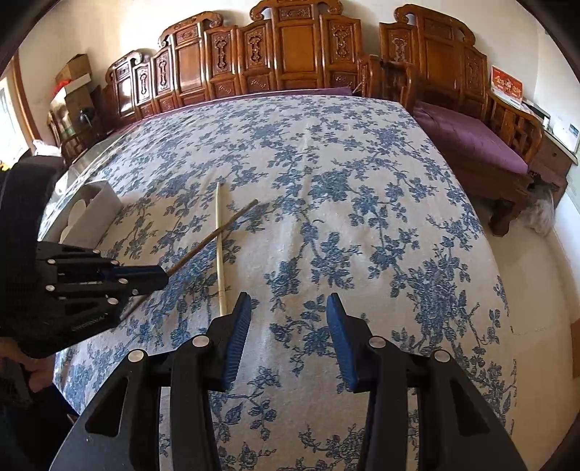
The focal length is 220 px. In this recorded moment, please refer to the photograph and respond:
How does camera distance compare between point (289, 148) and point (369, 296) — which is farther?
point (289, 148)

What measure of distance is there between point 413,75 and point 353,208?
641 mm

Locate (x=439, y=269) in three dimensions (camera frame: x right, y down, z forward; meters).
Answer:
(0.142, 0.024, 0.175)

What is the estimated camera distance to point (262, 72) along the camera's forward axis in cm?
100.0

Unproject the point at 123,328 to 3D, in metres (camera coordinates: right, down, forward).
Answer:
(-0.164, 0.083, 0.165)

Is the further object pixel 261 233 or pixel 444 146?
pixel 444 146

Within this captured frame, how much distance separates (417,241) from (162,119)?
85.1 centimetres

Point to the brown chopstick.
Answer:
[218, 232]

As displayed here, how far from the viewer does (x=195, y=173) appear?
0.317m

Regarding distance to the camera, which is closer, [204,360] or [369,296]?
[204,360]

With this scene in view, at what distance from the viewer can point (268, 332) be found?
159 mm

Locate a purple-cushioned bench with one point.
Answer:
(471, 138)

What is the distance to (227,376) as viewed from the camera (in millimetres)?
61

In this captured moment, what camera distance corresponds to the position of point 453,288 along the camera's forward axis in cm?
16.1

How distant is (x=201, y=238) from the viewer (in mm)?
228

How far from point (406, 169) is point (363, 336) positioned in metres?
0.282

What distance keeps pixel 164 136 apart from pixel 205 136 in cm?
17.4

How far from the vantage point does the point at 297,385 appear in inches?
5.23

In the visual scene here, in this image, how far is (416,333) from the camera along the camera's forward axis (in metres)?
0.144
